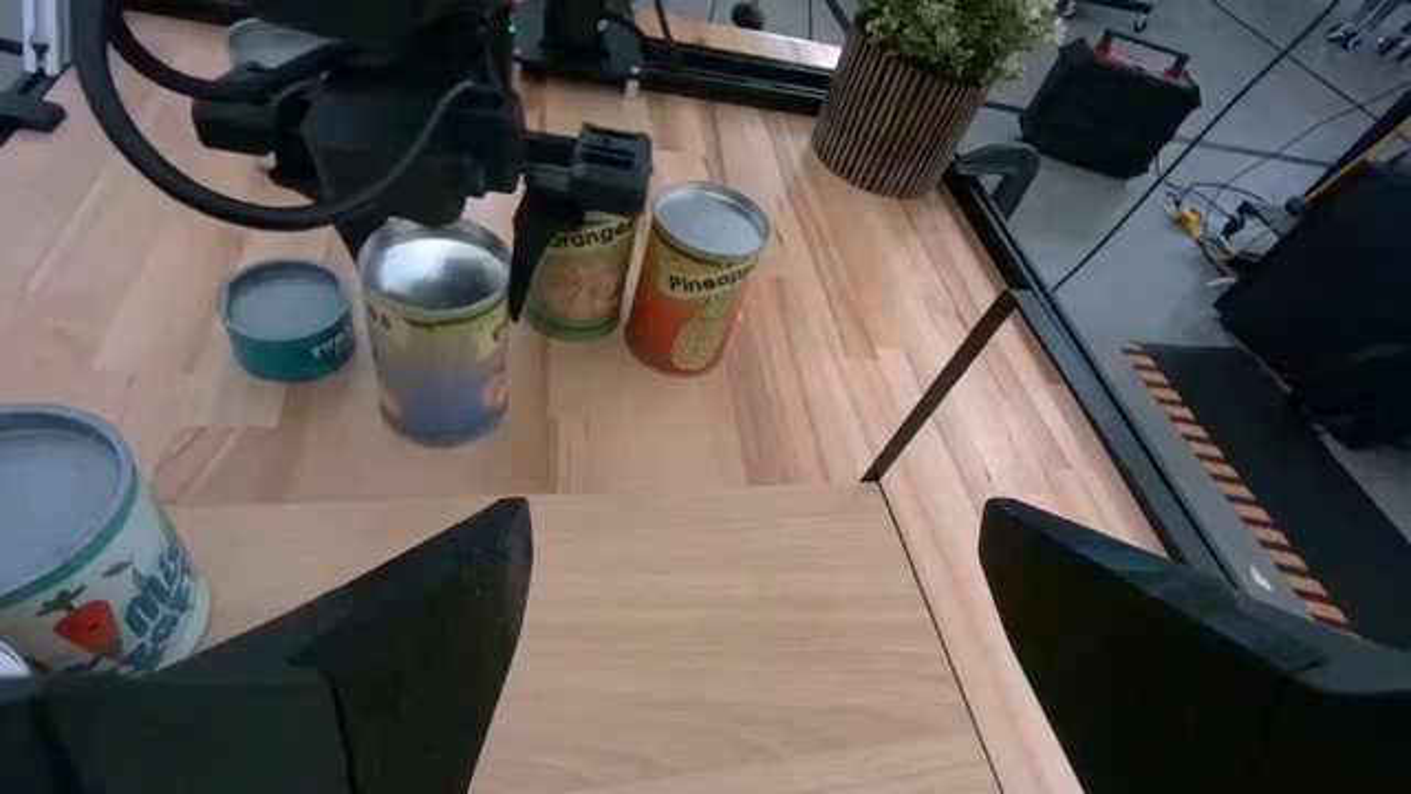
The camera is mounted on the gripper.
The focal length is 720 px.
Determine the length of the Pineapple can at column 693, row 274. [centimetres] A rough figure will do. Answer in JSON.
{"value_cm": 12}
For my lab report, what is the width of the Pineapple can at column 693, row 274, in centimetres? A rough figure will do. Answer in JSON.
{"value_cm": 6}
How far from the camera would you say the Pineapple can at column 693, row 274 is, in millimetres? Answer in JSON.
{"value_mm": 401}
